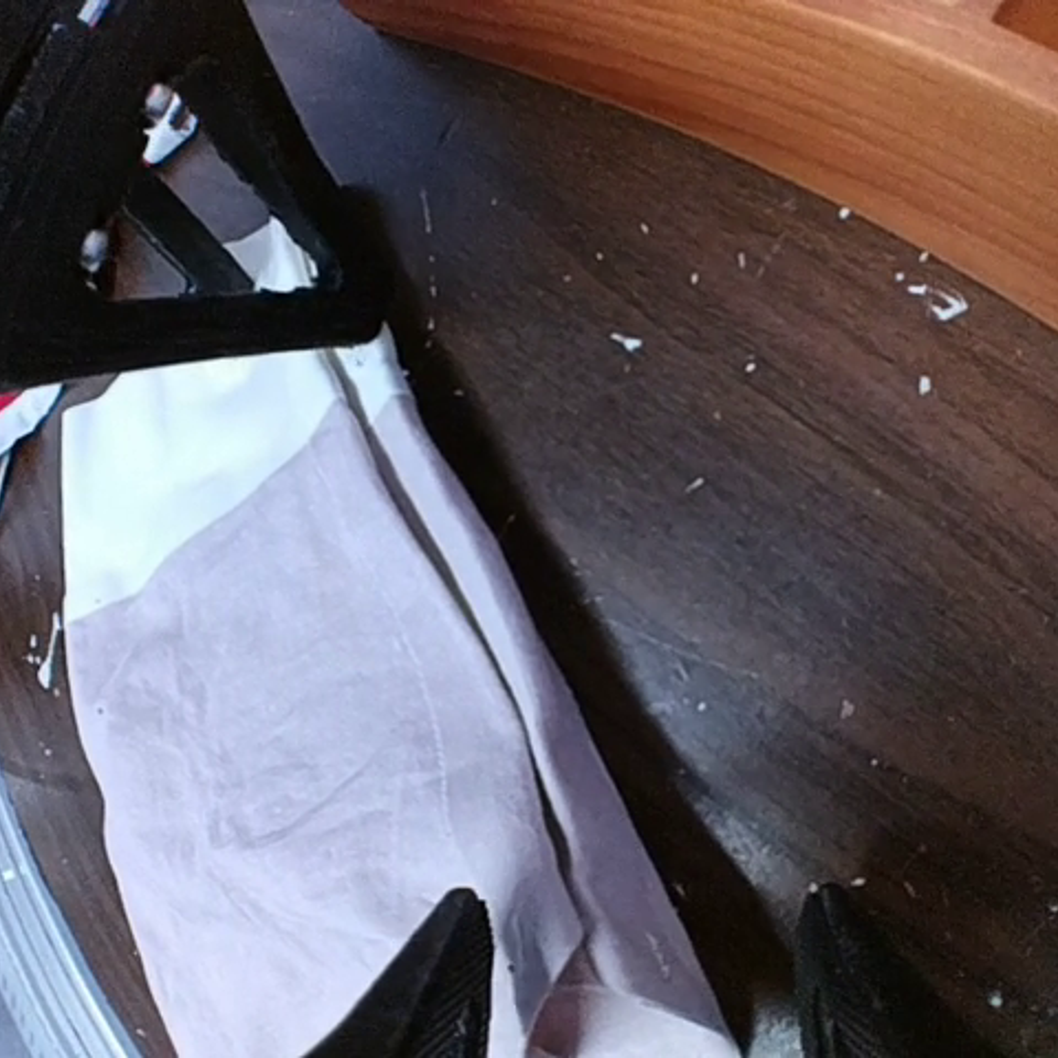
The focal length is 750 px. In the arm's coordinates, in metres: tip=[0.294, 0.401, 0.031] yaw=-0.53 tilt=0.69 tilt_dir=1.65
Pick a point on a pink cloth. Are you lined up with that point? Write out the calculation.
Pink cloth: at (336, 732)
Where the gripper would land if it went straight down: (684, 893)
Gap right in the image ≈ -0.071 m
Gap up in the image ≈ 0.021 m
Image right, in the arm's axes = (cos(yaw), sin(yaw)) = (cos(-0.53), sin(-0.53)) = (0.863, -0.506)
Image up, in the arm's axes = (-sin(yaw), cos(yaw)) = (0.506, 0.863)
Move = gap right * image right + gap up * image up = -0.071 * (0.863, -0.506) + 0.021 * (0.506, 0.863) = (-0.051, 0.054) m
Target = tip + move = (0.294, 0.401) + (-0.051, 0.054) = (0.243, 0.455) m
Distance to move = sqrt((-0.051)^2 + 0.054^2) = 0.074 m
Lined up (within 0.02 m)? 0.074 >= 0.02, so no
